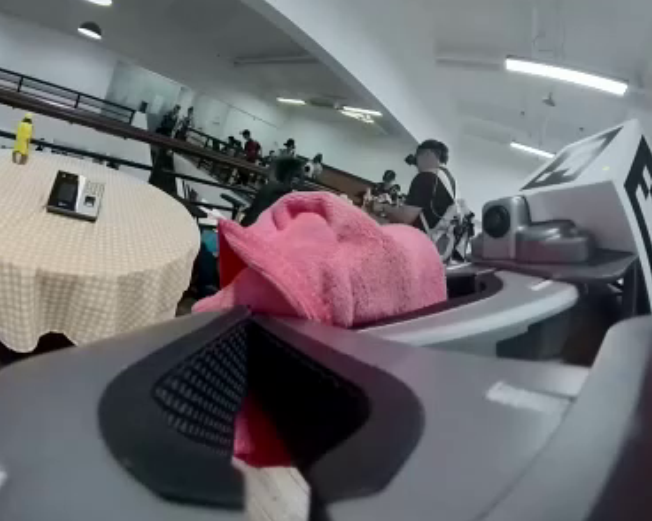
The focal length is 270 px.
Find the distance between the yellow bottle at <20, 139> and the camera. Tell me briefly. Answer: Approximately 1.7 feet.
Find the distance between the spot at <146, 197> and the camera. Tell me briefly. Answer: Approximately 3.3 feet.
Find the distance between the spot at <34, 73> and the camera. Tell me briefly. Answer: Approximately 8.9 feet.
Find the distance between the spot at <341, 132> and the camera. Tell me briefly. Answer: Approximately 23.6 feet.
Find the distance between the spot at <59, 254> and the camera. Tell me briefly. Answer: Approximately 1.5 feet.
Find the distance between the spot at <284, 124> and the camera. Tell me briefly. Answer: Approximately 24.5 feet.
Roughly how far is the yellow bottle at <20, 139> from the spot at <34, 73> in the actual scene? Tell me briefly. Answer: Around 22.5 feet.
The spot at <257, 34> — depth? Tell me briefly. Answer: 14.1 feet, roughly.
